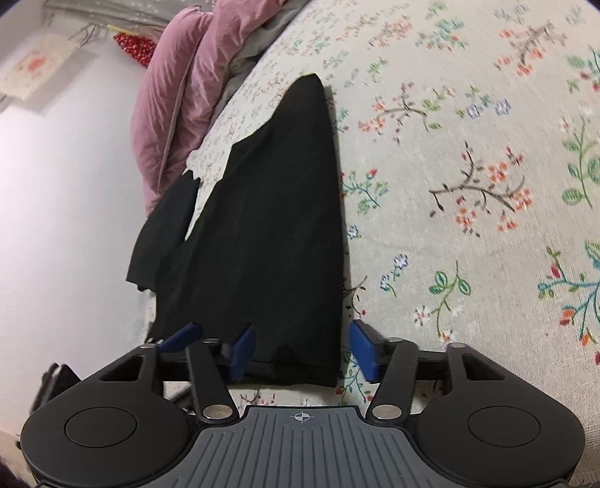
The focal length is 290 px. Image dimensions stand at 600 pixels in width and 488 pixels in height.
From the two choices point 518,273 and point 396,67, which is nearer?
point 518,273

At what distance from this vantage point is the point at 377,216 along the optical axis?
0.544ft

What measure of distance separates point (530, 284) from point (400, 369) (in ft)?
0.217

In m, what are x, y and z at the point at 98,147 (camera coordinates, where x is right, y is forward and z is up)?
(-1.357, 1.525, 0.668)

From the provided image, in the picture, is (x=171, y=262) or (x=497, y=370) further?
(x=171, y=262)

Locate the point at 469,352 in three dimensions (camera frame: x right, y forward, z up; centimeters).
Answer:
(5.4, 7.5, -3.4)

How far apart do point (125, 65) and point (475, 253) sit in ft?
9.580

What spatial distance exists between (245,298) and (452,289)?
0.173 metres

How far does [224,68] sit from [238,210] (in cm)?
57.6

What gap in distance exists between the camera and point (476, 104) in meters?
0.124

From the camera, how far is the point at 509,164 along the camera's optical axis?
103 mm

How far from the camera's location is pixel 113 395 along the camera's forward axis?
52 millimetres

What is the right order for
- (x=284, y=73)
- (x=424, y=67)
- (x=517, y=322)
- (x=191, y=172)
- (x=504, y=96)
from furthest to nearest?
(x=191, y=172), (x=284, y=73), (x=424, y=67), (x=504, y=96), (x=517, y=322)

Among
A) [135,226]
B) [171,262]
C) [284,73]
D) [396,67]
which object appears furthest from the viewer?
[135,226]

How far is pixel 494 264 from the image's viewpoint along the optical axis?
10.1 cm

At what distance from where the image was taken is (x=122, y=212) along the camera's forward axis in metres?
1.473

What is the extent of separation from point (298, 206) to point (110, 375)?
17.9 centimetres

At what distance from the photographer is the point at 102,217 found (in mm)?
1388

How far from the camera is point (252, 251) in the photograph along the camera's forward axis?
10.13 inches

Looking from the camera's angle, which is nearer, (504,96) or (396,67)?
(504,96)

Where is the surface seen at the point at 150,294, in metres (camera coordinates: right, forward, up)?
(-0.426, 0.734, -0.138)

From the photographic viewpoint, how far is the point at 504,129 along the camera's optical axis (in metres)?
0.108

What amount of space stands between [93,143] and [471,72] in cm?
213.3
